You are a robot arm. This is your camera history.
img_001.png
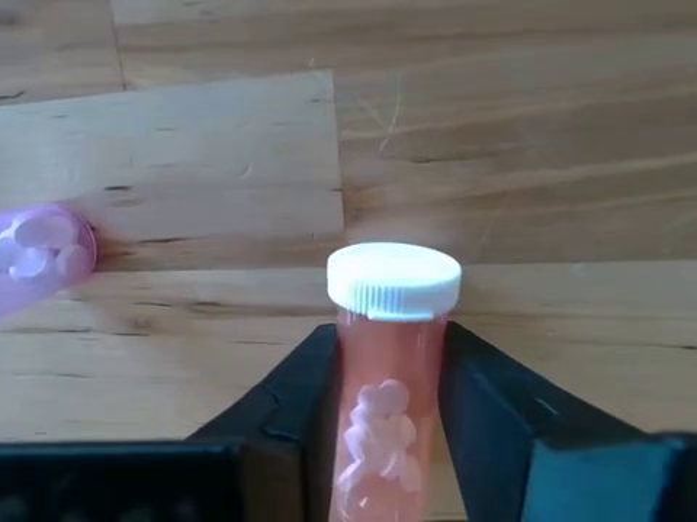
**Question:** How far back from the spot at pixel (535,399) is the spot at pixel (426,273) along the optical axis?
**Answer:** 2.4 centimetres

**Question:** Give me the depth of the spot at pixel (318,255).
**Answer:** 11.0 centimetres

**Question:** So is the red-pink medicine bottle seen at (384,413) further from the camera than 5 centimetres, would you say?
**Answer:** yep

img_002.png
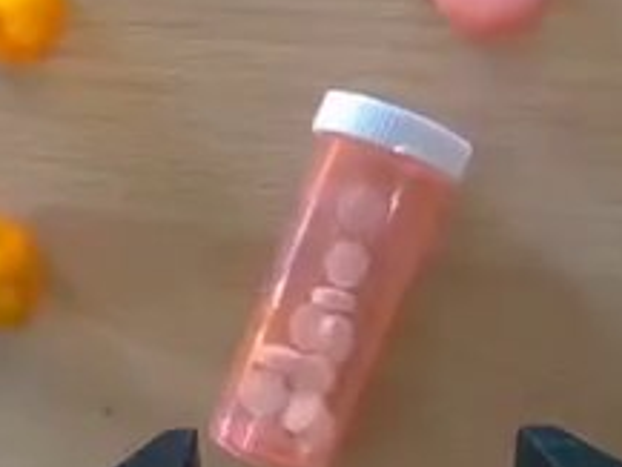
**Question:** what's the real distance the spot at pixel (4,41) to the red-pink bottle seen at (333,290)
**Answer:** 8.0 centimetres

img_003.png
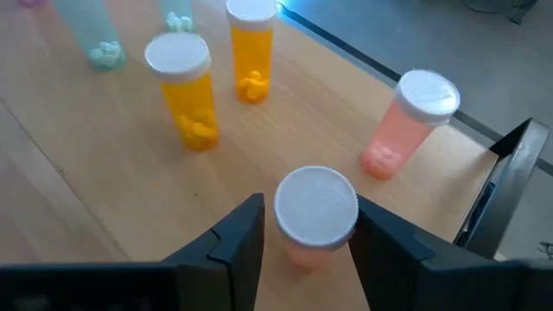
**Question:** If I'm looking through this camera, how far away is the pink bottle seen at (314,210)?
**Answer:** 8.7 centimetres

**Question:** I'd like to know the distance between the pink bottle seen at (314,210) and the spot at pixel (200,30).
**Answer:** 18.9 centimetres

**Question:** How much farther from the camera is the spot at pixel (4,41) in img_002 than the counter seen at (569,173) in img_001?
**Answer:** 8.4 centimetres

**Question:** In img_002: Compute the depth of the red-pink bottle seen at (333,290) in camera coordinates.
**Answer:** 16.1 centimetres

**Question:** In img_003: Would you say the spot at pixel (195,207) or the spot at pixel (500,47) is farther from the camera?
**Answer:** the spot at pixel (500,47)

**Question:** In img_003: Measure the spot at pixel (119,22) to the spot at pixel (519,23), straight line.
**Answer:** 290.7 centimetres

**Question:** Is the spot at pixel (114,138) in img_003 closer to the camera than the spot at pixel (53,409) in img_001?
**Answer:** nope

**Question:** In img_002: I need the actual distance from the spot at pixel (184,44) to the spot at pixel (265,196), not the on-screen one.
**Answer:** 3.3 centimetres

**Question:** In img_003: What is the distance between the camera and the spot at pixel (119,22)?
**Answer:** 21.2 centimetres

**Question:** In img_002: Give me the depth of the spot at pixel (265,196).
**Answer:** 17.5 centimetres

